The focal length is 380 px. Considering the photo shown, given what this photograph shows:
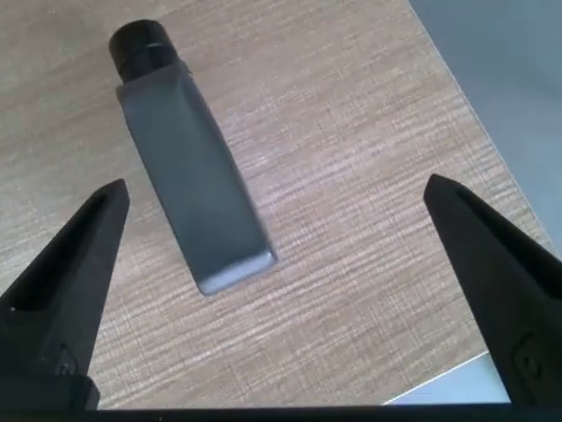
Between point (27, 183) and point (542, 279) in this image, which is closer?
point (542, 279)

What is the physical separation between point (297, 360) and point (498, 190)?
0.503ft

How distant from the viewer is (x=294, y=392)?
0.216 m

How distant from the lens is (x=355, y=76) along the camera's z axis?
0.239 meters

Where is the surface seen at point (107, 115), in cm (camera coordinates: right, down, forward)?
(-10.8, -5.9, 22.6)

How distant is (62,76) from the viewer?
0.748 feet

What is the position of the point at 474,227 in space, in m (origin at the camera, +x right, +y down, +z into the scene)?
(0.050, 0.004, 0.104)

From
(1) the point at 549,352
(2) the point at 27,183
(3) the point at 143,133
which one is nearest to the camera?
(1) the point at 549,352

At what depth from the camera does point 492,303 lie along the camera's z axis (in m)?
0.097

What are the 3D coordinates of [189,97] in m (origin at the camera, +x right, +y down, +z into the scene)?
(-0.043, -0.053, 0.176)

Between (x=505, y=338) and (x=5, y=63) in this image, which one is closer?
(x=505, y=338)

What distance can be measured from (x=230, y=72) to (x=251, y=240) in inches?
4.76

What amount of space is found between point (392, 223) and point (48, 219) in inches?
8.05

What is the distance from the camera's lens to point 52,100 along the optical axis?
0.225 meters

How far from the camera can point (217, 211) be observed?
0.559ft

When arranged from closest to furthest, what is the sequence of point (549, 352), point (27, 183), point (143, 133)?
point (549, 352), point (143, 133), point (27, 183)

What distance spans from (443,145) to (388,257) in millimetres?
75

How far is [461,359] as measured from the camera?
8.87 inches

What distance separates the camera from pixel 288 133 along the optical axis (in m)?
0.232

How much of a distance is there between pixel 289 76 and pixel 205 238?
4.86 inches

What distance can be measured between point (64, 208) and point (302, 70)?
167 millimetres

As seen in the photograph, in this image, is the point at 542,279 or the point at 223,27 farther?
the point at 223,27

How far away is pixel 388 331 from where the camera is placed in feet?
0.735
